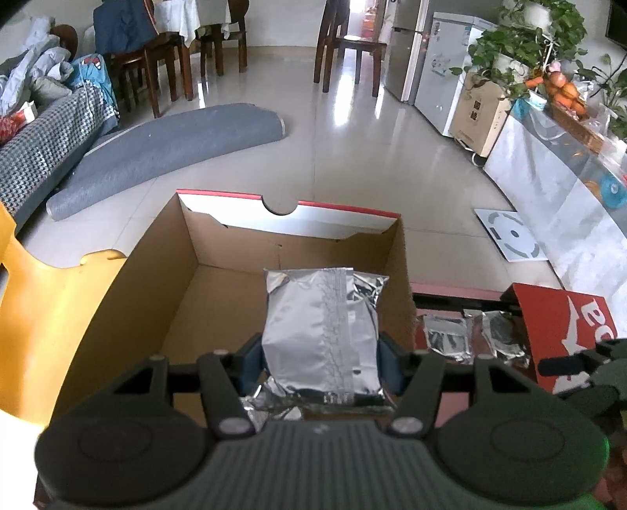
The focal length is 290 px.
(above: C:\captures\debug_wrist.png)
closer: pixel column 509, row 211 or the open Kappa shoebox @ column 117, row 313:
the open Kappa shoebox @ column 117, row 313
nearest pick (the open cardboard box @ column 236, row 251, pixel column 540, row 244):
the open cardboard box @ column 236, row 251
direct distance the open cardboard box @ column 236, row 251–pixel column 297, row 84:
2019 mm
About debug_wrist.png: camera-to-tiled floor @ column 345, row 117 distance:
1434 mm
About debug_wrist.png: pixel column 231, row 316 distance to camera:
318 mm
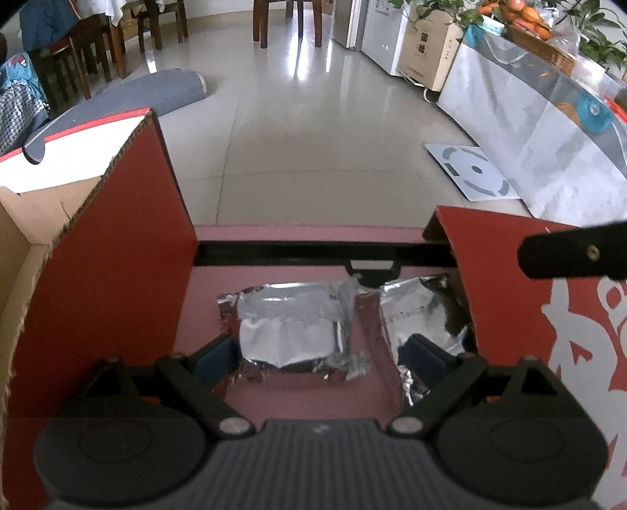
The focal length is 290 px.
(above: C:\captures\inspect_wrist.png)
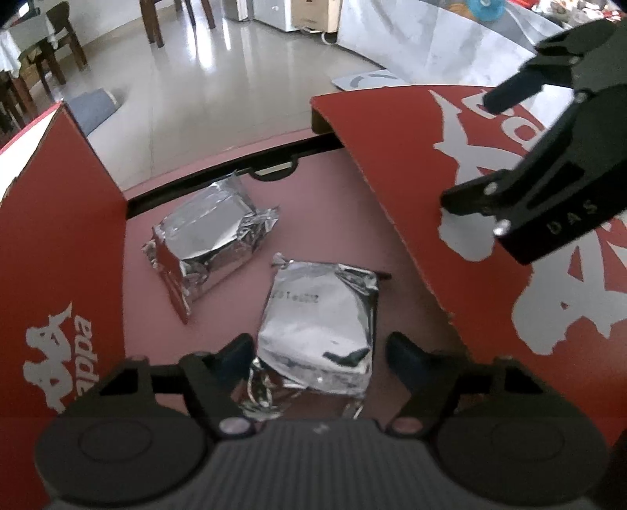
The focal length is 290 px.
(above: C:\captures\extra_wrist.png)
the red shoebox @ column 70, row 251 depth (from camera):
123 mm
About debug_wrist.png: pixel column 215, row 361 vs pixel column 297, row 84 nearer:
pixel column 215, row 361
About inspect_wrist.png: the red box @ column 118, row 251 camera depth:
108 mm
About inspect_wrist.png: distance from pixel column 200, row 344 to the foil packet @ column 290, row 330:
67 mm
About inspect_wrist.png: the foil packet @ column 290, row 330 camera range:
155 mm
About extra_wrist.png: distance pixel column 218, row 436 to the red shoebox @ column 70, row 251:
148 mm
